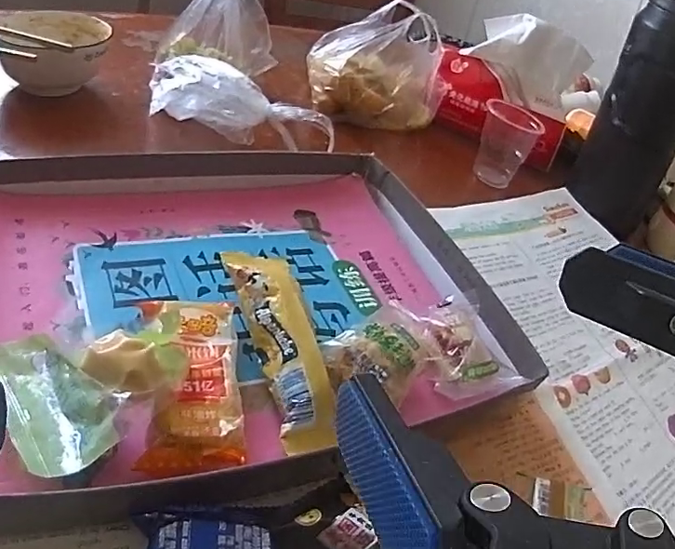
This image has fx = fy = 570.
* **sensor-to-point at x=94, y=189 distance:** 13.8in.
* **Euclidean distance the point at x=534, y=77 to the point at x=235, y=473:** 22.8in.
* **depth reading for the point at x=79, y=471:** 7.6in.
* **depth reading for the point at x=534, y=77:** 24.5in.
